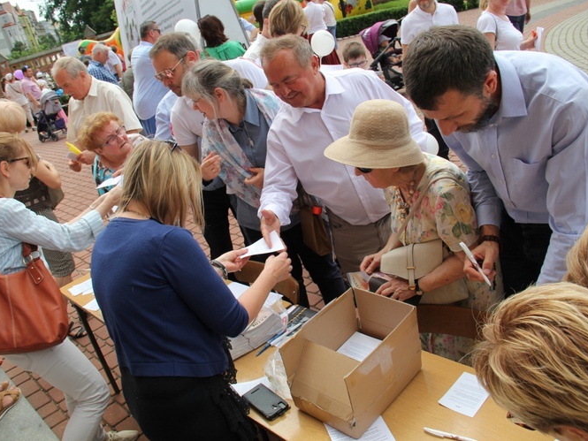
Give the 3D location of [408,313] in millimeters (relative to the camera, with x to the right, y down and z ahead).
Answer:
(438, 354, 1809)

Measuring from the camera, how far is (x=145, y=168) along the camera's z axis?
6.07 ft

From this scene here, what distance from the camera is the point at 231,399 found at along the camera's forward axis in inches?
76.6

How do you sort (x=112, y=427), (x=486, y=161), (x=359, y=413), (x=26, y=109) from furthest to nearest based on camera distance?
(x=26, y=109) > (x=112, y=427) > (x=486, y=161) > (x=359, y=413)

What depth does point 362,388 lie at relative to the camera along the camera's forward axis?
5.43 feet

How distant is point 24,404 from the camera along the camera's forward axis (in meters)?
3.73

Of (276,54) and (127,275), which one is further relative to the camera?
(276,54)

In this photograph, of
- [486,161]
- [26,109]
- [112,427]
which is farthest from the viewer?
[26,109]

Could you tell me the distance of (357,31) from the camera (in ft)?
66.1

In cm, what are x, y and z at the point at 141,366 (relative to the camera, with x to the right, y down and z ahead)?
(-59, 56, 181)

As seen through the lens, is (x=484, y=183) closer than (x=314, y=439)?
No

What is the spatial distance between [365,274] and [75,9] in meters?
47.6

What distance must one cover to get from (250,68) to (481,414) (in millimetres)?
2884

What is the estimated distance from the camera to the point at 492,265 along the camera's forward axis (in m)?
2.11

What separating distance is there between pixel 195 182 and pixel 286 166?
0.98 meters

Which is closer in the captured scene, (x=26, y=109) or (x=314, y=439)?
(x=314, y=439)

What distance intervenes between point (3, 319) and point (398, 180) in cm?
223

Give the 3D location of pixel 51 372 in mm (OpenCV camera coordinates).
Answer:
(-1408, 883, 2715)

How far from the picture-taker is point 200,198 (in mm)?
2026

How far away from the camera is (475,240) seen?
2.13 metres

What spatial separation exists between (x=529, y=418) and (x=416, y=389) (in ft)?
2.93

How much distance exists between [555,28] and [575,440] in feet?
41.1

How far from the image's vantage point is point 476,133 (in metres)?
2.01
